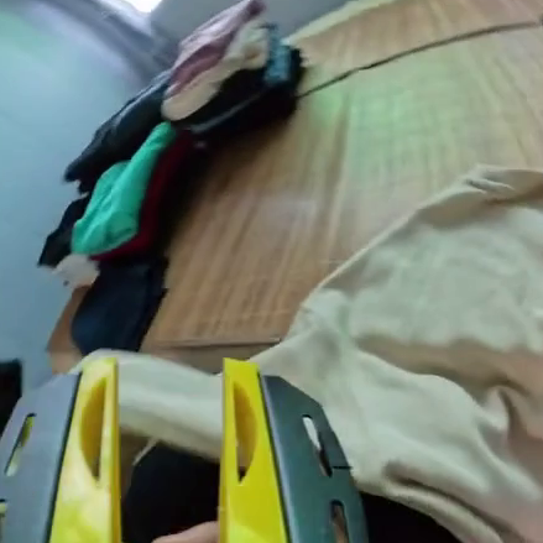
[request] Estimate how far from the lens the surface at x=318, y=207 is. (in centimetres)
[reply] 55.8 cm
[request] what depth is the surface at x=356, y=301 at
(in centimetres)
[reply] 37.6 cm
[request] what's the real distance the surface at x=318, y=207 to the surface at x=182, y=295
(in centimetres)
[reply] 29.2 cm
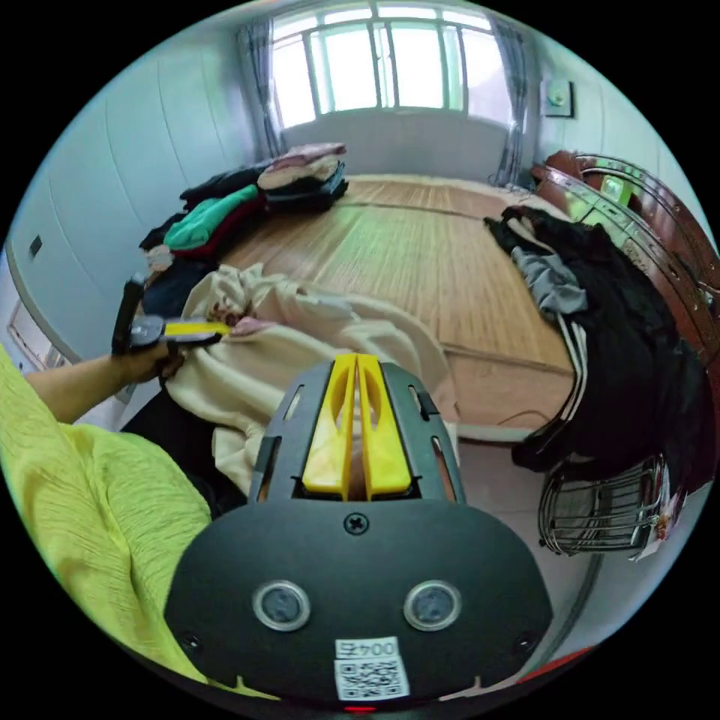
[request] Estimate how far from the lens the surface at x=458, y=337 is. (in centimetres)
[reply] 34.7 cm
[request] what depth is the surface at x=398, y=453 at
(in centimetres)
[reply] 6.8 cm
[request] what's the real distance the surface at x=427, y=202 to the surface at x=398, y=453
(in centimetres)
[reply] 105.8 cm
